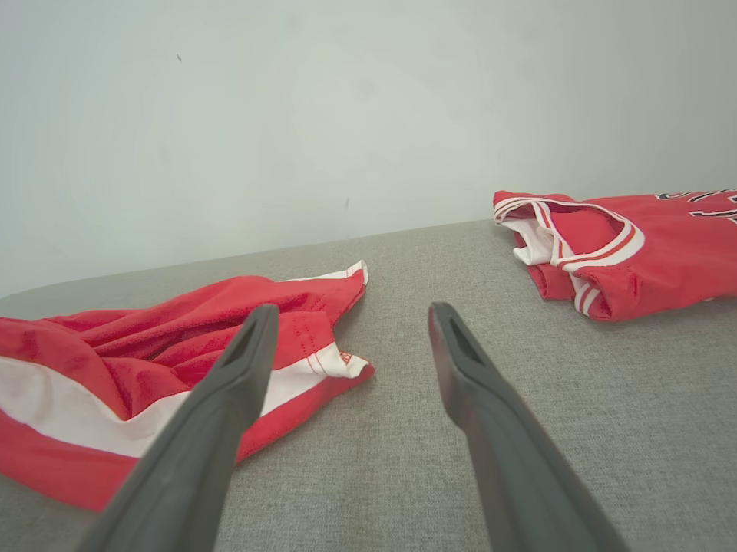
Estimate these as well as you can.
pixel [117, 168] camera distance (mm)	609
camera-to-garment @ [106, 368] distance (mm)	231
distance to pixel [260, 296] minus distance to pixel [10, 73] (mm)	-302
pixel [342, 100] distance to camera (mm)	535
